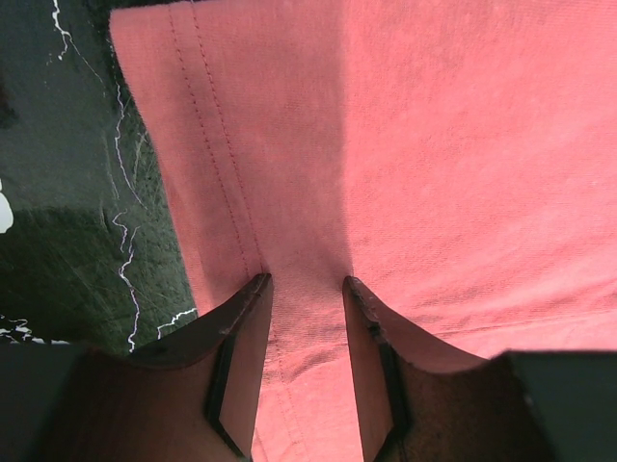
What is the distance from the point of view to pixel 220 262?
0.146m

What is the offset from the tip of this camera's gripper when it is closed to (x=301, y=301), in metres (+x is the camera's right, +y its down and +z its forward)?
(-0.002, 0.009, 0.009)

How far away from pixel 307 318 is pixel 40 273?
106 mm

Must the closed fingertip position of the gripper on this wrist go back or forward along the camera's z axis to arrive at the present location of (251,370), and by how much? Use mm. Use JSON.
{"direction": "back", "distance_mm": 41}

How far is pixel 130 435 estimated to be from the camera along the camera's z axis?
4.5 centimetres

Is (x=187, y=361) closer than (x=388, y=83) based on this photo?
Yes

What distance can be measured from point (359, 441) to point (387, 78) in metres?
0.188

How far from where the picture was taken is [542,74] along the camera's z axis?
12.3 cm

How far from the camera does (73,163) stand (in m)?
0.125

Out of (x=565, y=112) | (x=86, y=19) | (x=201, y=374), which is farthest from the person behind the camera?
(x=565, y=112)

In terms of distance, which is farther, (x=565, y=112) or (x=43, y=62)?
(x=565, y=112)

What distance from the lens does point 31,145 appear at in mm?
121

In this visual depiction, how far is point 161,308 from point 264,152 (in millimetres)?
79

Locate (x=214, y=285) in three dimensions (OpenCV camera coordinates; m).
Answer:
(-0.038, 0.020, 0.151)

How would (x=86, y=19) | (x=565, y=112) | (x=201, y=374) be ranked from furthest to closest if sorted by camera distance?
(x=565, y=112), (x=86, y=19), (x=201, y=374)

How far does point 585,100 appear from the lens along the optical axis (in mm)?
129

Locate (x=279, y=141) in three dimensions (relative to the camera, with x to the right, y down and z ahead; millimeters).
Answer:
(-10, -31, 126)

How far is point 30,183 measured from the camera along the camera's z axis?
127 mm

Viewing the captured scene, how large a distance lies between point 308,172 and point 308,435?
147 mm

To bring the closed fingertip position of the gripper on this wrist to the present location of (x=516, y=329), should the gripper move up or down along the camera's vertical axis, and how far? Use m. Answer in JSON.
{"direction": "down", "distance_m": 0.026}

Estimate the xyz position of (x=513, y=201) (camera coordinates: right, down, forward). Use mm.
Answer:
(80, -13, 146)

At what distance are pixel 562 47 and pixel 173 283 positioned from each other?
6.33 inches

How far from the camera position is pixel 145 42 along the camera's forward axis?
0.108 m

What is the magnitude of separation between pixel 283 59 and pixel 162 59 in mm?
36

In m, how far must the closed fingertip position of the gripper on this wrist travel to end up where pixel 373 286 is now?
0.030

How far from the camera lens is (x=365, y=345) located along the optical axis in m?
0.090

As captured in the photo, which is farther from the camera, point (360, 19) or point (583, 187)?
point (583, 187)
